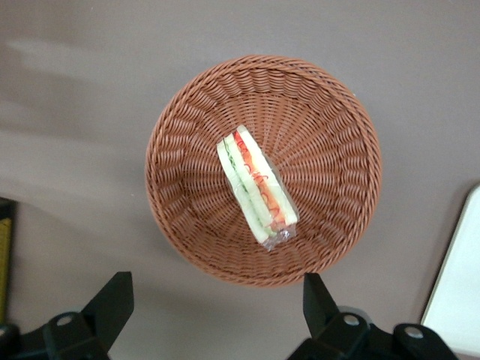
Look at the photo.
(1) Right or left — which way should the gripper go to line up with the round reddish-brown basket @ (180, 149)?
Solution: left
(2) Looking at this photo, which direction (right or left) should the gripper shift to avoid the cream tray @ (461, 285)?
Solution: left
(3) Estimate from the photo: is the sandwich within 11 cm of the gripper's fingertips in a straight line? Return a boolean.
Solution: false
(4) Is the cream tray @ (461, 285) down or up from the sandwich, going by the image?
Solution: down
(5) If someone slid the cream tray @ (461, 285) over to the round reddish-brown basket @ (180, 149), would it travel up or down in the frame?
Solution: up
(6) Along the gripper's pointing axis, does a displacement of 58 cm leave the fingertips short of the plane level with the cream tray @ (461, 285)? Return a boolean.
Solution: false
